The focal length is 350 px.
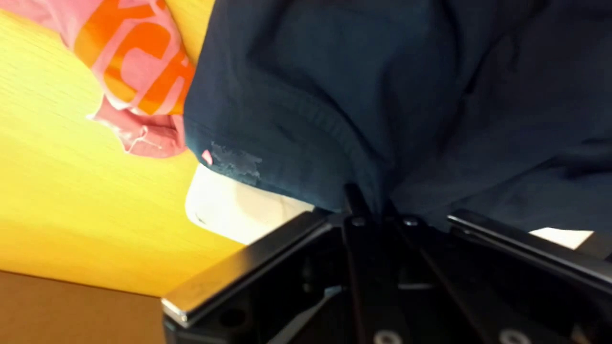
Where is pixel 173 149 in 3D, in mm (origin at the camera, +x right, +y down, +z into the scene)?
(-136, -24, 361)

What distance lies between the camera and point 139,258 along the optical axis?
0.455 meters

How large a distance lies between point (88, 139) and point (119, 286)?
0.213 metres

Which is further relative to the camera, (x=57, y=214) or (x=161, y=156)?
(x=57, y=214)

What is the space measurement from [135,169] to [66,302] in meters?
0.204

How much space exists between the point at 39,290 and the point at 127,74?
34.2 centimetres

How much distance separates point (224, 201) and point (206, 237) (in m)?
0.226

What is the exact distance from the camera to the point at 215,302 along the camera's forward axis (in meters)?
0.089

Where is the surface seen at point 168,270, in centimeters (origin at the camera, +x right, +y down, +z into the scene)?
(-18.1, 12.9, 46.3)

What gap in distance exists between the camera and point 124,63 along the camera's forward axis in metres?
0.285

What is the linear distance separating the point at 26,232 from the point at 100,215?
10.0 centimetres

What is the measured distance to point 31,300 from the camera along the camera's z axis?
43.3 centimetres

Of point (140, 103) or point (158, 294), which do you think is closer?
point (140, 103)

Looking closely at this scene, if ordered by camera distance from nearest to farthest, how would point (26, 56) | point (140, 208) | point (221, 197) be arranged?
point (221, 197)
point (26, 56)
point (140, 208)

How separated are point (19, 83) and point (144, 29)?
6.46 inches

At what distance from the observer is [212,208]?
0.238m

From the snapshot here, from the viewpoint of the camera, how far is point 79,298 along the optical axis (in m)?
0.452

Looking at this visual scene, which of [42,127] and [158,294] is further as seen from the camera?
[158,294]

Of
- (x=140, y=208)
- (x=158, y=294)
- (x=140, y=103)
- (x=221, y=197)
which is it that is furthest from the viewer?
(x=158, y=294)

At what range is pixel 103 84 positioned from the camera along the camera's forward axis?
28.3cm

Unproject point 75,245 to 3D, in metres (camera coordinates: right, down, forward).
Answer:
(-0.291, 0.093, 0.444)

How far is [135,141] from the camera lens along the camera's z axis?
34.6 cm

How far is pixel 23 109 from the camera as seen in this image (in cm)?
36.5
